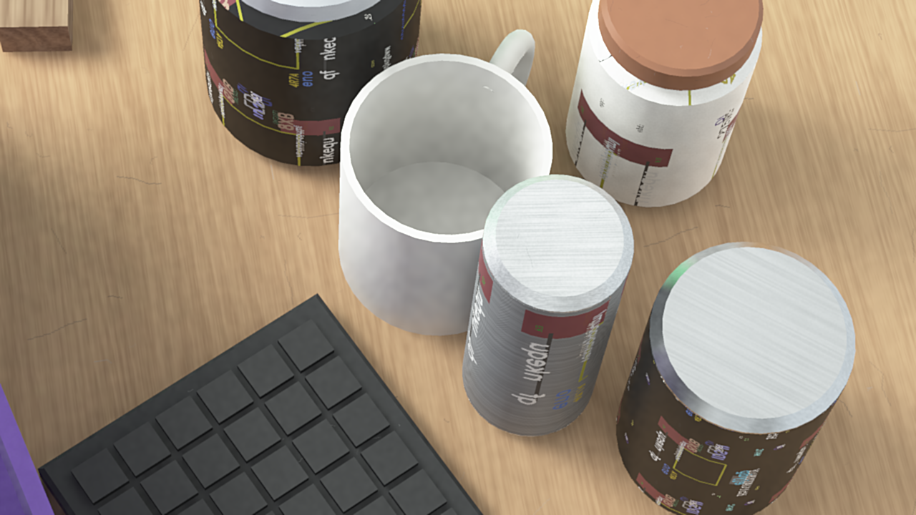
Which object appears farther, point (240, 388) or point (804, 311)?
point (240, 388)

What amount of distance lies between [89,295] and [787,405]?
0.960 ft

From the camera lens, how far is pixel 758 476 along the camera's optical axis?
2.828 feet

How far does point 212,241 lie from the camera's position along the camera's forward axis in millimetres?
951

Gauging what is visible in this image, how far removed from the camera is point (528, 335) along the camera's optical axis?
2.719ft

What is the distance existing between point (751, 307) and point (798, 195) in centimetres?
15.5

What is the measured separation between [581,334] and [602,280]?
30 mm

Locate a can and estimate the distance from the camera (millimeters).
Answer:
[544, 302], 804 millimeters

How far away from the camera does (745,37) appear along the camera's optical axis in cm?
87.2

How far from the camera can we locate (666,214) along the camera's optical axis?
0.968 m

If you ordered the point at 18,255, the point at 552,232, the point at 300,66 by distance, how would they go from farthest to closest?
the point at 18,255 → the point at 300,66 → the point at 552,232

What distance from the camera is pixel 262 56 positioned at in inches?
34.83

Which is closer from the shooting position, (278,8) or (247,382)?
(278,8)

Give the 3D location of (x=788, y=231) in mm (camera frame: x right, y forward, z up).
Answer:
(137, 968, 11)

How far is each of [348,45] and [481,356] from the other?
12.7 centimetres

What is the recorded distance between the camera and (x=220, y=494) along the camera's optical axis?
2.918 ft

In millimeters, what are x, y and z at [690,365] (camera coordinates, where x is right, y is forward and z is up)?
(82, 821, -38)

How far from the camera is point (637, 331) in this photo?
94.6cm
